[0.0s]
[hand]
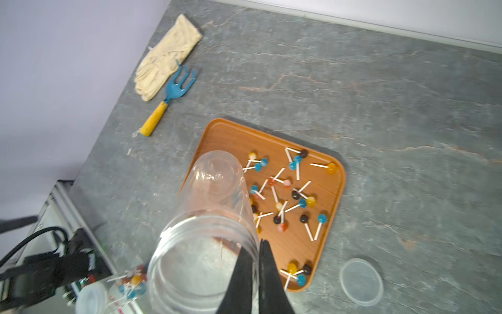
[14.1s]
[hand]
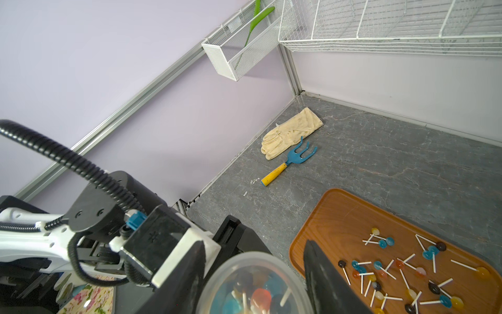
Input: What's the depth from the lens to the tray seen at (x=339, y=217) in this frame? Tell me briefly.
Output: Looks like 44.1cm.
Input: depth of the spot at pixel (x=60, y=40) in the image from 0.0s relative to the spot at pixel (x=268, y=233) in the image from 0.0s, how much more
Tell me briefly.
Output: Roughly 13.1cm farther from the camera.
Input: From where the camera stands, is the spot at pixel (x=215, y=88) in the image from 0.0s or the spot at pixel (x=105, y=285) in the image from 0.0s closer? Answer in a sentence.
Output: The closer one is the spot at pixel (x=105, y=285) in the image from 0.0s.
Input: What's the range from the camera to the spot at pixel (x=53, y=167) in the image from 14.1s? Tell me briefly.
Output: Looks like 48.3cm.
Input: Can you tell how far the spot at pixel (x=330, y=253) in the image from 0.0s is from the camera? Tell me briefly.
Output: Approximately 29.0cm.
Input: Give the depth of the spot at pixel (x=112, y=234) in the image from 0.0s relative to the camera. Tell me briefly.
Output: Looks like 46.5cm.
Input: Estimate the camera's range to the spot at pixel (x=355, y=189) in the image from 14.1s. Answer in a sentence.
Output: Its depth is about 46.6cm.
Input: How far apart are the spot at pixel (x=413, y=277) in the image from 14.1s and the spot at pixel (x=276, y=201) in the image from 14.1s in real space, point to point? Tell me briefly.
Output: Close to 32.4cm.
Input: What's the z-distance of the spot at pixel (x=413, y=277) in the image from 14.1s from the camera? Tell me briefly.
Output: Looks like 32.8cm.
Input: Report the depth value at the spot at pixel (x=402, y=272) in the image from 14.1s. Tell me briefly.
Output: Roughly 33.7cm.
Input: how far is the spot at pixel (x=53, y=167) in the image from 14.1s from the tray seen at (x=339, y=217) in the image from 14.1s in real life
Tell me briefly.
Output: Approximately 77.3cm.
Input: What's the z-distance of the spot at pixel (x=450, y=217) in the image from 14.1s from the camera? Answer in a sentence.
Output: Its depth is about 35.3cm.
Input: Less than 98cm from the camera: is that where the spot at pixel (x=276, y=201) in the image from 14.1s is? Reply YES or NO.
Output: YES
